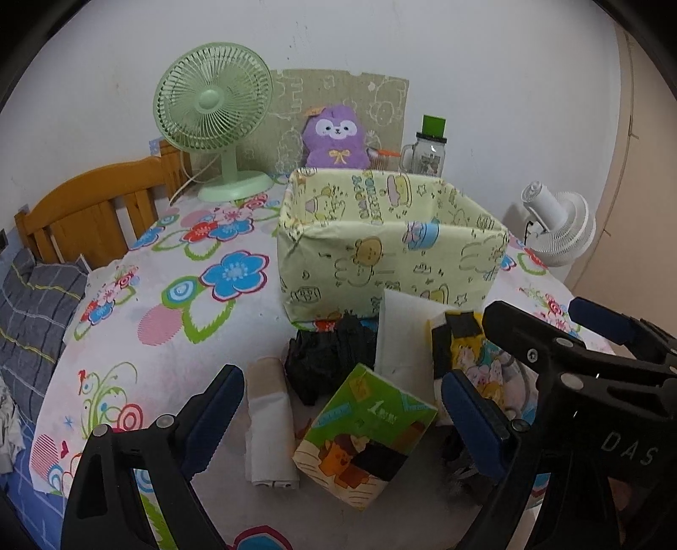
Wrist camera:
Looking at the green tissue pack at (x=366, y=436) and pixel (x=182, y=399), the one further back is pixel (x=182, y=399).
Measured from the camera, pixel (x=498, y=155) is 62.5 centimeters away.
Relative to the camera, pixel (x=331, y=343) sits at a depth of 18.1 centimeters.
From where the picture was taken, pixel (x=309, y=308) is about 21.4 centimeters away.
